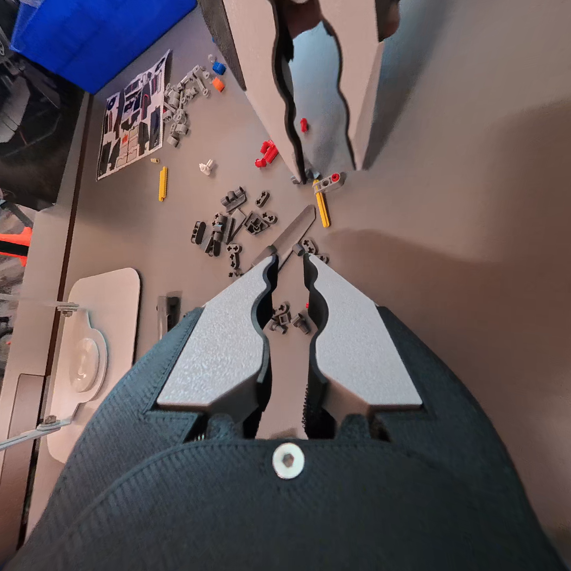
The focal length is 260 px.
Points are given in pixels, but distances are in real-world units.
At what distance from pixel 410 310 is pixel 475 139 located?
0.111 m

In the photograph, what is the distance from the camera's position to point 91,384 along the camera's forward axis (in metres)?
0.297

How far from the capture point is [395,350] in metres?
0.077

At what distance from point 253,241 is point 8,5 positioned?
22.99 inches

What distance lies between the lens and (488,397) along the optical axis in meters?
0.130

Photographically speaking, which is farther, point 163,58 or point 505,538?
point 163,58

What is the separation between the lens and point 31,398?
0.388 meters

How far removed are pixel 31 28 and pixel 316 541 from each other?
61.2 cm

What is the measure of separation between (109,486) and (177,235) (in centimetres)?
26.1

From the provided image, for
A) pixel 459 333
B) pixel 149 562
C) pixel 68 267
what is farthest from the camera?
pixel 68 267

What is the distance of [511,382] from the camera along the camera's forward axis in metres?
0.127

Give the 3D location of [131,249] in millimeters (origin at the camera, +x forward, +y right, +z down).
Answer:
(321, -190, -46)

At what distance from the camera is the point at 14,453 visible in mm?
386

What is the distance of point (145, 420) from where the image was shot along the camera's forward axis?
6.1 centimetres

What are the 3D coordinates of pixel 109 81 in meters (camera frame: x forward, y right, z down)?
(0.441, -0.300, -0.351)

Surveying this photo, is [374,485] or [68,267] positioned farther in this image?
[68,267]

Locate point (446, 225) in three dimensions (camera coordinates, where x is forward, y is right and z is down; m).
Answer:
(0.153, 0.098, -0.037)

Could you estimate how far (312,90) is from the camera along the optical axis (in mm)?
221

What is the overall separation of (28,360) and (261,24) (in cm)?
55.0

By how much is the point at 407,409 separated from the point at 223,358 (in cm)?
5.1

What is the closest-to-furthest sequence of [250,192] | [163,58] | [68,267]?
1. [250,192]
2. [163,58]
3. [68,267]

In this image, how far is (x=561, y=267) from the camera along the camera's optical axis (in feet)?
0.408
